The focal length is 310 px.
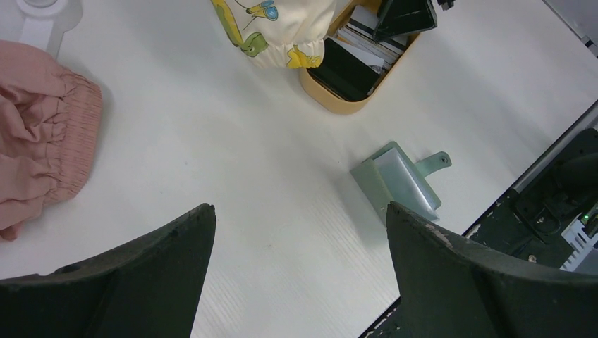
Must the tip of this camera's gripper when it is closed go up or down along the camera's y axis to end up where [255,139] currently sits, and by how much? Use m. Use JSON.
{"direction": "up", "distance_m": 0.057}

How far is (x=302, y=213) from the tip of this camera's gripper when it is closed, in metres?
0.220

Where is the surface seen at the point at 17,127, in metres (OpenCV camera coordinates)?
(-0.266, -0.039, 0.280)

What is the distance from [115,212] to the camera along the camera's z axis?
13.19 inches

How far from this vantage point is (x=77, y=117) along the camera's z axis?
31.7 centimetres

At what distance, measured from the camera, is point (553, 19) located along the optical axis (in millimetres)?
506

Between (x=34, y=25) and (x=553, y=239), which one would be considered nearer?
(x=34, y=25)

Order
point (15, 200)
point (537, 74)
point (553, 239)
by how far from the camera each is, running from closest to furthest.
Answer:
1. point (15, 200)
2. point (553, 239)
3. point (537, 74)

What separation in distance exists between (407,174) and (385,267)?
0.383 ft

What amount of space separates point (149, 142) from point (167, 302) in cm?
30.8

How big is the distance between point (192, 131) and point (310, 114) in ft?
0.489

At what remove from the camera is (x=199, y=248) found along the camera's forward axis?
124 millimetres

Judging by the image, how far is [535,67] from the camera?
47.6 cm

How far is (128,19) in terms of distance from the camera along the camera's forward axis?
391mm

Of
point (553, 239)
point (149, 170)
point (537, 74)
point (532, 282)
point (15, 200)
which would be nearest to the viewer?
point (532, 282)

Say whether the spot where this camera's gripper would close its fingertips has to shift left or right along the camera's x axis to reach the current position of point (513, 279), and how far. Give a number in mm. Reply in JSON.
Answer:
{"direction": "right", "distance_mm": 43}

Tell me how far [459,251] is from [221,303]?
306 mm

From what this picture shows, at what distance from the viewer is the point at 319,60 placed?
27.5cm

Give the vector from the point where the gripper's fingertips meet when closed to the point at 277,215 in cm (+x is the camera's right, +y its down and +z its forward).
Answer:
(-2.9, 3.6, 21.2)

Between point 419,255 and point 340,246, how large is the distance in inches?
10.53

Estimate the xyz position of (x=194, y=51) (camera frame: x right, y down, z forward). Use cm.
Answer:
(-14.3, -15.4, 39.4)

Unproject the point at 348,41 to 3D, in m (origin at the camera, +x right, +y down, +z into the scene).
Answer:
(0.059, -0.169, 0.400)

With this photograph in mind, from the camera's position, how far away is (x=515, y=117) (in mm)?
447

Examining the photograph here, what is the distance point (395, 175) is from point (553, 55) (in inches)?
14.36

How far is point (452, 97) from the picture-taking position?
438mm

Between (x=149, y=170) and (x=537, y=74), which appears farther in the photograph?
(x=537, y=74)

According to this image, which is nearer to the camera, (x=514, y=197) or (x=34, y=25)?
(x=34, y=25)
